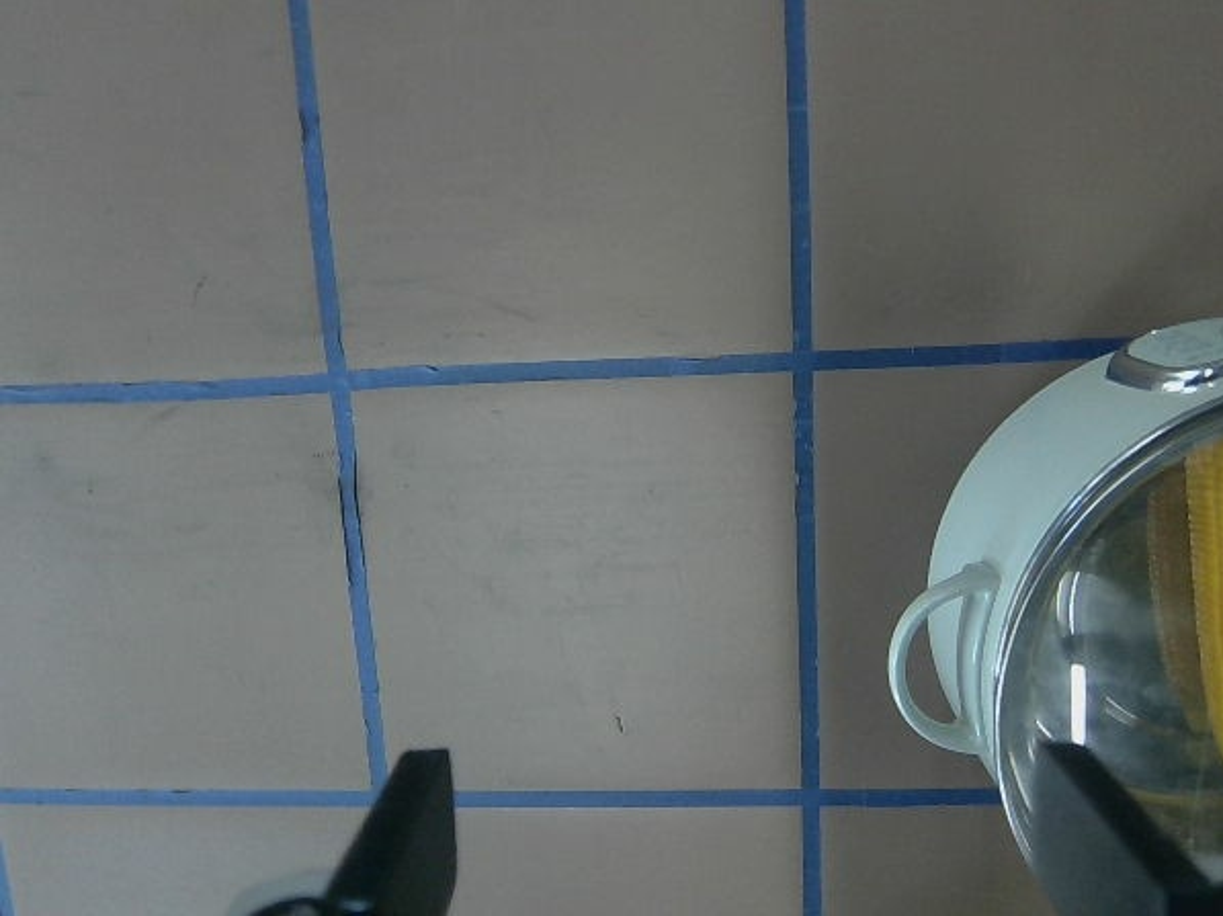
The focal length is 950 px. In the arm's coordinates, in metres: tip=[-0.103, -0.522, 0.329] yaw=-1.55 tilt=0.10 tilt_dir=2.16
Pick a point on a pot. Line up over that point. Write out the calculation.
Pot: pixel (1027, 527)
Spot straight below the gripper: (739, 437)
Gap right in the image ≈ 0.112 m
Gap up in the image ≈ -0.016 m
Image right, in the arm's axes = (cos(yaw), sin(yaw)) = (cos(-1.55), sin(-1.55)) = (0.021, -1.000)
Image up, in the arm's axes = (-sin(yaw), cos(yaw)) = (1.000, 0.021)
Move = gap right × image right + gap up × image up = 0.112 × (0.021, -1.000) + (-0.016) × (1.000, 0.021) = (-0.014, -0.112) m
Goal = tip + move = (-0.103, -0.522) + (-0.014, -0.112) = (-0.117, -0.634) m
Length of the move = √((-0.014)² + (-0.112)²) = 0.113 m
Lined up to begin with (within 0.02 m)? 0.113 ≥ 0.02, so no
